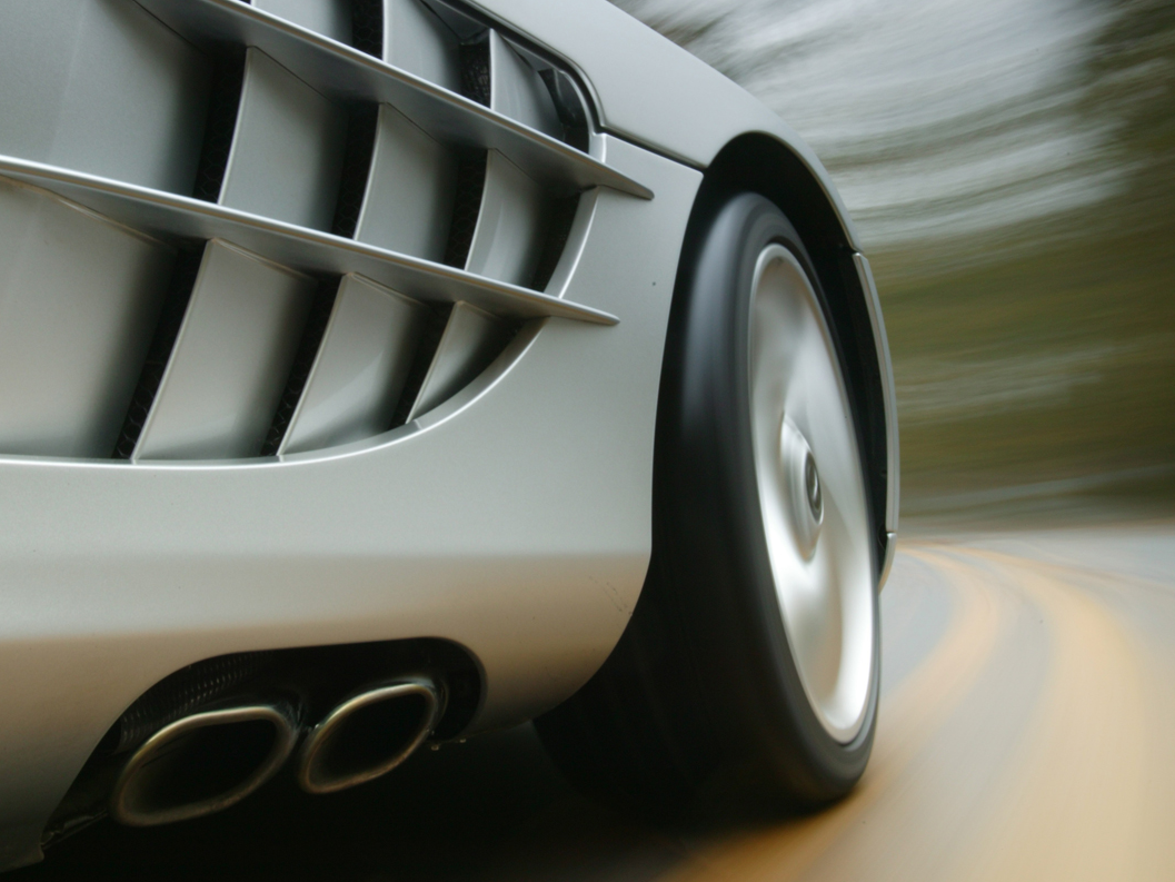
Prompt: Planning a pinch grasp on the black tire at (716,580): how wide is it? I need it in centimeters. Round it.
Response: Approximately 23 cm

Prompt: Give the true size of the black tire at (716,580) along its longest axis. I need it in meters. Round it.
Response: Approximately 0.62 m

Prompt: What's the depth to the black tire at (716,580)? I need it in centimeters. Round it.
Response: Approximately 140 cm

